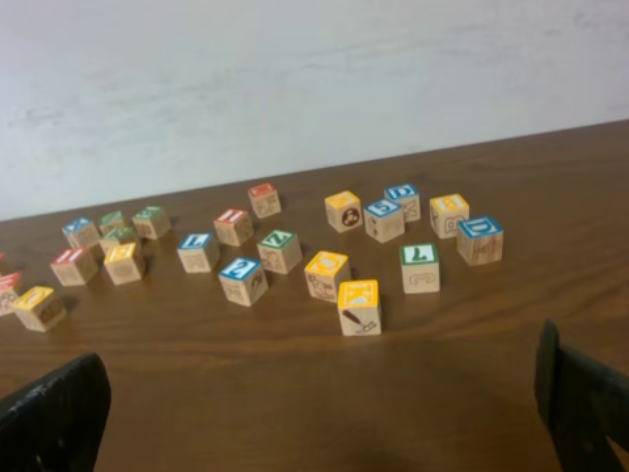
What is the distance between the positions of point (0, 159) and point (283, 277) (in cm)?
50.3

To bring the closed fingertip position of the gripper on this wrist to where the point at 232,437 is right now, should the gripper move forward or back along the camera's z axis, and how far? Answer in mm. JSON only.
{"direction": "forward", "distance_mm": 182}

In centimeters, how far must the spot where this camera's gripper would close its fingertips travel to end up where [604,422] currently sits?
5.5

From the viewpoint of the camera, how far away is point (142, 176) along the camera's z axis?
632mm

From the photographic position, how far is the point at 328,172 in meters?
0.607

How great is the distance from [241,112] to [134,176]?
0.638 ft

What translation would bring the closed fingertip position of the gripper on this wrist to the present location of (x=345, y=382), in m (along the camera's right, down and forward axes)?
(0.022, 0.068, 0.203)

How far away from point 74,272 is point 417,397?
14.85 inches

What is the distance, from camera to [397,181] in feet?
1.785

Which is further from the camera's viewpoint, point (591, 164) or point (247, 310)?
point (591, 164)

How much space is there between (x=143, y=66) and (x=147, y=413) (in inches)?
17.22

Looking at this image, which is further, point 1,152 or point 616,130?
point 1,152

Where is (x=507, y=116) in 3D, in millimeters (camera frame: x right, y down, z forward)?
(264, -164, 578)

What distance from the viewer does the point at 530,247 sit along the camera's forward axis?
0.387 metres

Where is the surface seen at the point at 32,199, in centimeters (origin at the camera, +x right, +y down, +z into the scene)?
(-43.8, -5.6, 65.5)

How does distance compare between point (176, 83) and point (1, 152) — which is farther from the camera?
point (1, 152)

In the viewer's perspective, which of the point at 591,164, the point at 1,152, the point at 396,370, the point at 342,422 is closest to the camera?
the point at 342,422

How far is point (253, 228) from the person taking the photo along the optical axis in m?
0.506

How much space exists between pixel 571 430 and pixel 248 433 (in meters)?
0.234

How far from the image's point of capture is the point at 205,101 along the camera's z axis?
573mm

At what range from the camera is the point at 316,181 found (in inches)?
23.17

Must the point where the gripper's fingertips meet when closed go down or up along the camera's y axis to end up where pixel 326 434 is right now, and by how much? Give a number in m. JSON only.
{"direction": "down", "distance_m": 0.090}

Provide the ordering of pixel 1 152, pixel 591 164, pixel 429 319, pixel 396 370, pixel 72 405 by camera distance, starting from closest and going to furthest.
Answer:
pixel 72 405 < pixel 396 370 < pixel 429 319 < pixel 591 164 < pixel 1 152

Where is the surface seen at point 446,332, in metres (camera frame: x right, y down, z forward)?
(0.099, 0.072, 0.320)

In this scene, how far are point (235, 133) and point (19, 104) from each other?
0.298 m

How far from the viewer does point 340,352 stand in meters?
0.322

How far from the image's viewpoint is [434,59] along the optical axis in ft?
1.773
